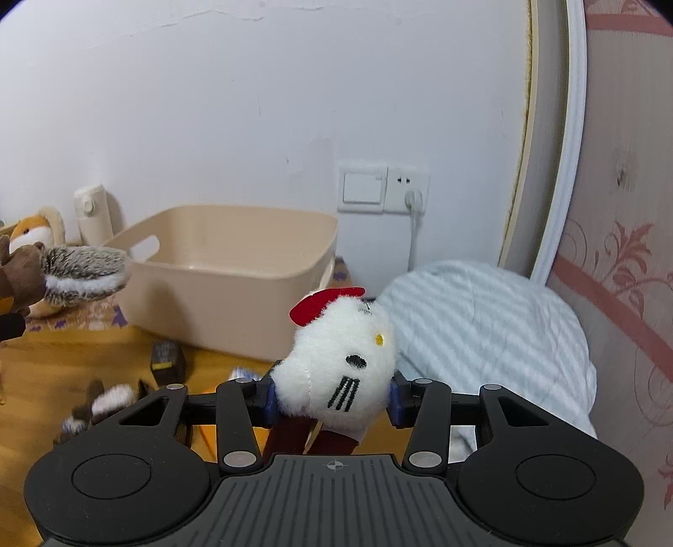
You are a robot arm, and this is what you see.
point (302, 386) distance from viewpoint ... 107 millimetres.
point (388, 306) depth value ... 463 millimetres.
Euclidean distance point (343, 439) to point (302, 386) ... 27 millimetres.
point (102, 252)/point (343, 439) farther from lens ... Point (102, 252).
